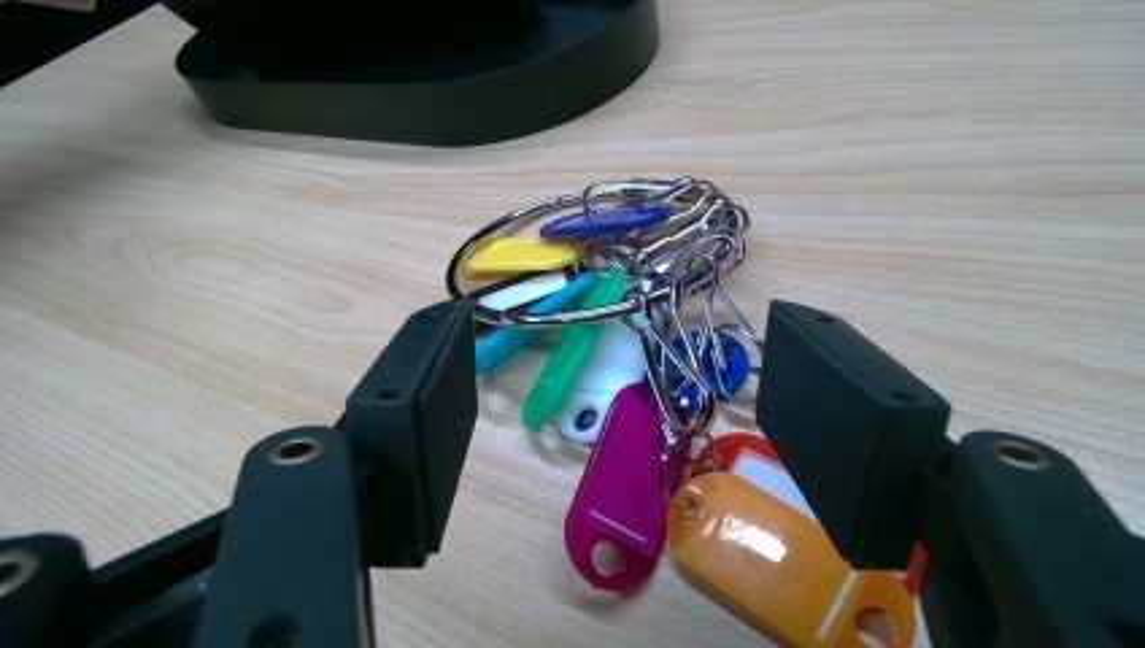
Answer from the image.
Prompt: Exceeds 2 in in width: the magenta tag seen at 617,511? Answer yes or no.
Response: No.

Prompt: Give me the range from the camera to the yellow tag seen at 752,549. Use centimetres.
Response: 11.2 cm or so.

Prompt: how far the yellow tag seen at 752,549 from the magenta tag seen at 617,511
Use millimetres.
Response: roughly 27 mm

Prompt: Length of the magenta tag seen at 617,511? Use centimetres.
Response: It's about 4.1 cm long.

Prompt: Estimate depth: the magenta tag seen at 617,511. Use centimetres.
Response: I'd say 12.2 cm.

